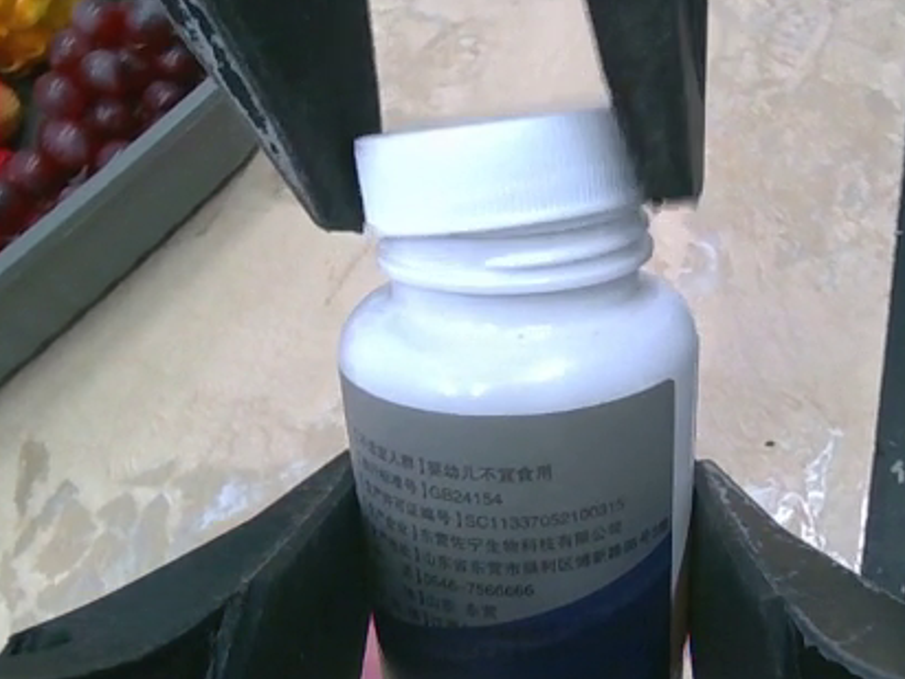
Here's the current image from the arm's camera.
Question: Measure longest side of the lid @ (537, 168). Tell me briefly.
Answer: Roughly 1.3 inches.

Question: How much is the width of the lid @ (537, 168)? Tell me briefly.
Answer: Roughly 0.5 inches.

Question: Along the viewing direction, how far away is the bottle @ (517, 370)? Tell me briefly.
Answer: It's roughly 4.0 inches from the lens.

